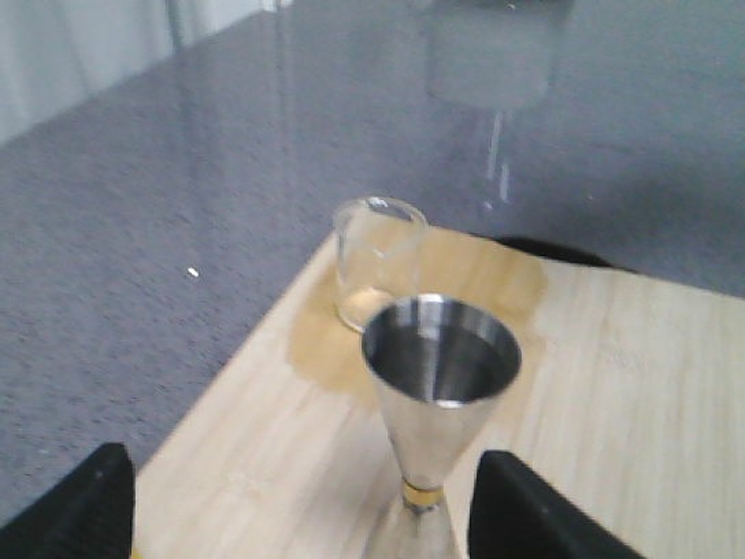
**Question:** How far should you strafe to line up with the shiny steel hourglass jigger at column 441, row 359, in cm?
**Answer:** right by 4.6 cm

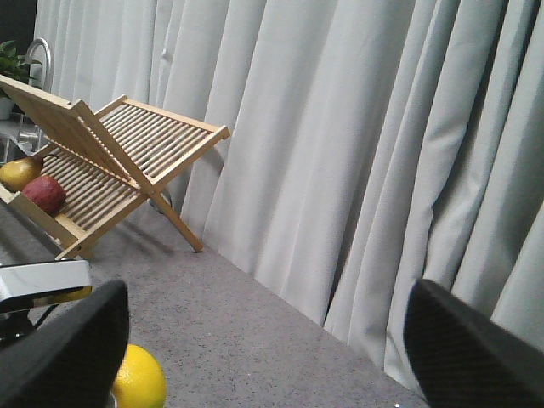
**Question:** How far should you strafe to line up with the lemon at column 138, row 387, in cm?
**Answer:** left by 11.4 cm

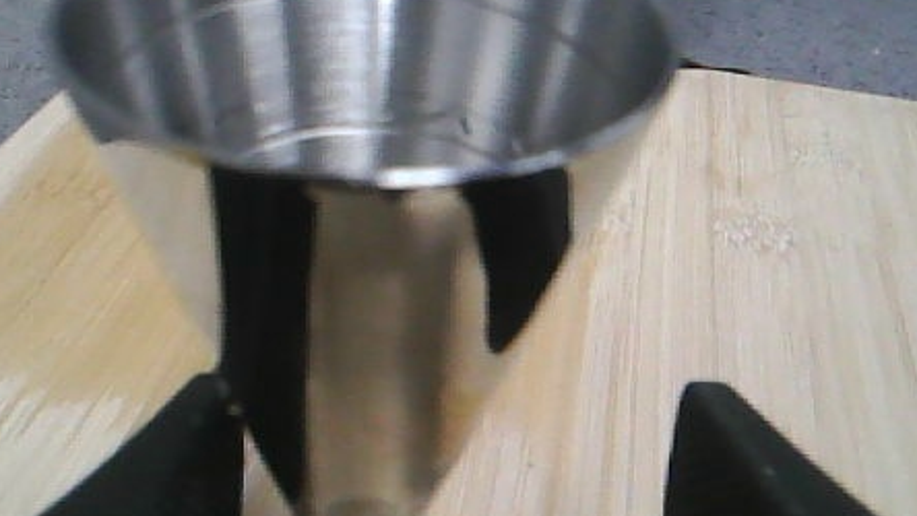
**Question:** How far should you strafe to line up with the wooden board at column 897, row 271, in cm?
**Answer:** right by 10.6 cm

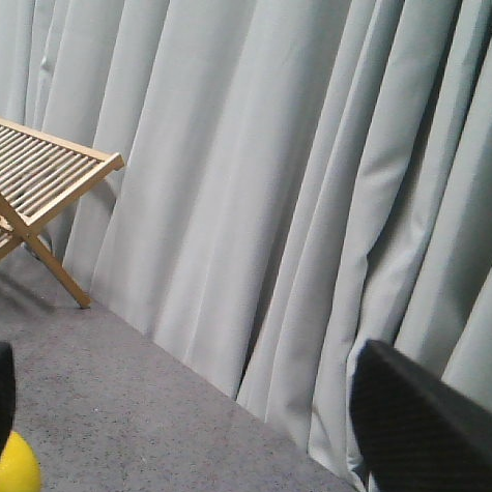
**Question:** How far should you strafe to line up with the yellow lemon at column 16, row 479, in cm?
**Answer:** left by 12.2 cm

